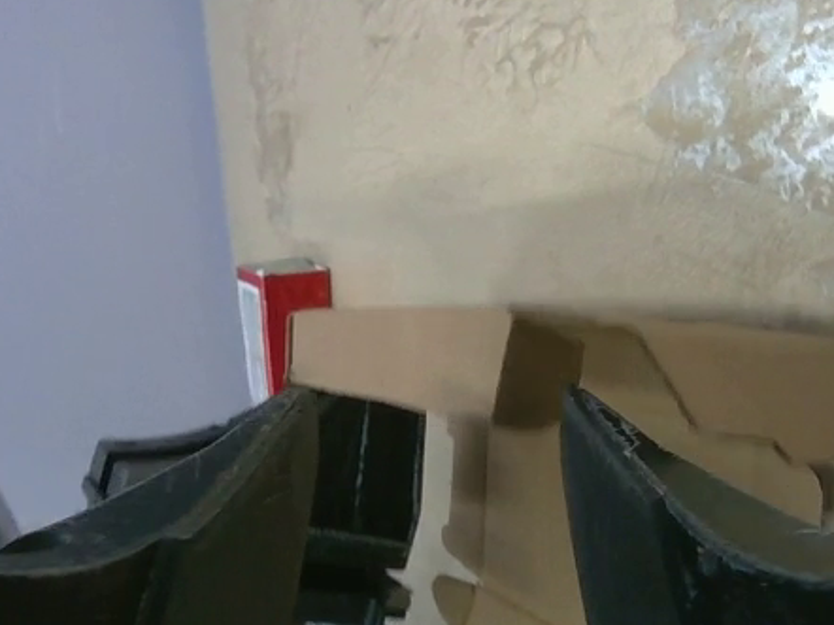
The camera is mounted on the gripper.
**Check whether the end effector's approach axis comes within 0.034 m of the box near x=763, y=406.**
no

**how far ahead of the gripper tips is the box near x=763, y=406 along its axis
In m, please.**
0.011 m

